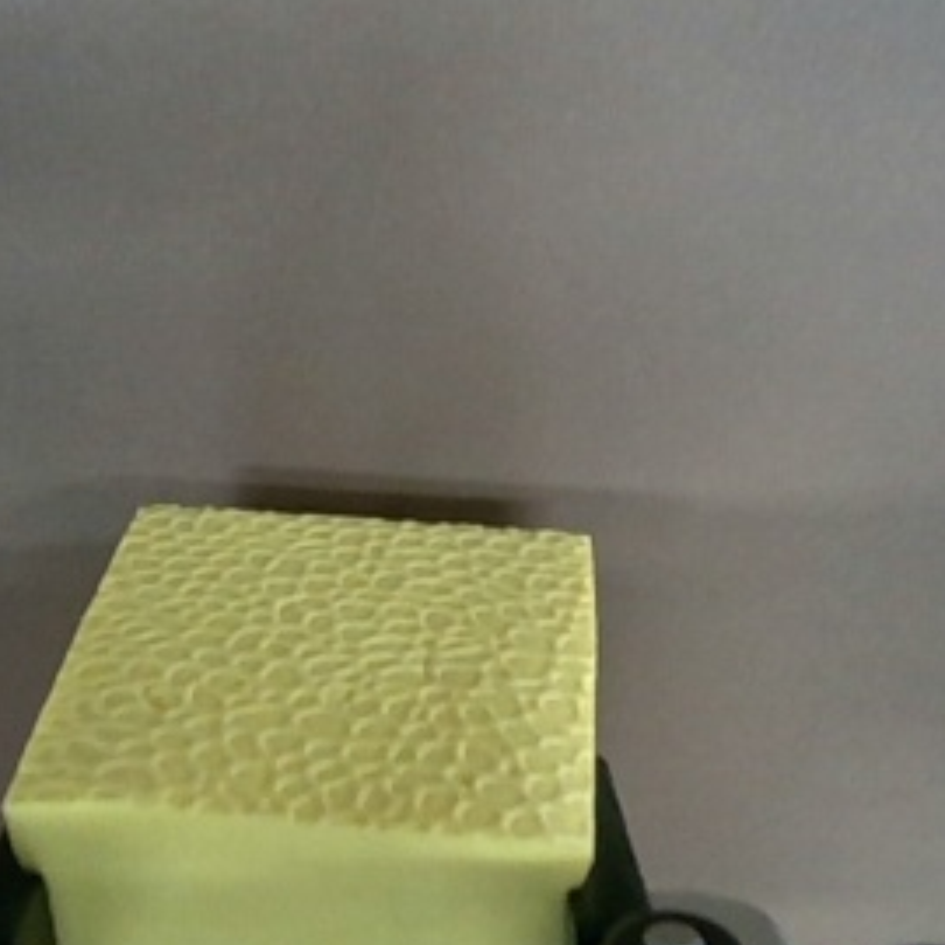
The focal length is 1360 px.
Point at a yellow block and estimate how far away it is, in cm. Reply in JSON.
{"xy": [306, 792], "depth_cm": 12.9}
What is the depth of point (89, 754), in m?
0.133
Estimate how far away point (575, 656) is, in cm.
15.0
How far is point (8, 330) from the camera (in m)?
0.191
